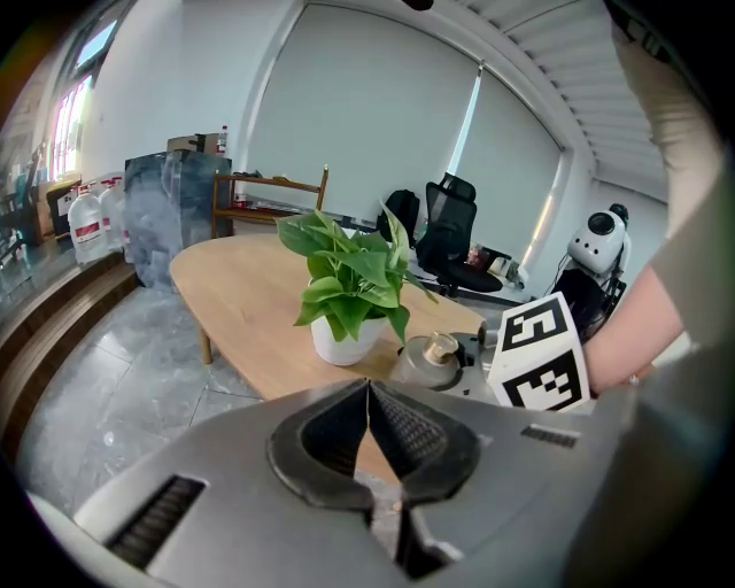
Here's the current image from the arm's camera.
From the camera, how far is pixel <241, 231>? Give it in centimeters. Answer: 119 centimeters.
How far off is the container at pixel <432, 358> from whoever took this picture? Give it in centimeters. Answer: I'd estimate 17 centimeters.
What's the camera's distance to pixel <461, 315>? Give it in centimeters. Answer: Estimated at 48 centimeters.
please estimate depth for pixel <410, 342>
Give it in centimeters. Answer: I'd estimate 19 centimeters.
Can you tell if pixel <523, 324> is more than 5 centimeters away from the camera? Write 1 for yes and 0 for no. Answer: 1
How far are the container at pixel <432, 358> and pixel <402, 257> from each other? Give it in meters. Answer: roughly 0.11 meters
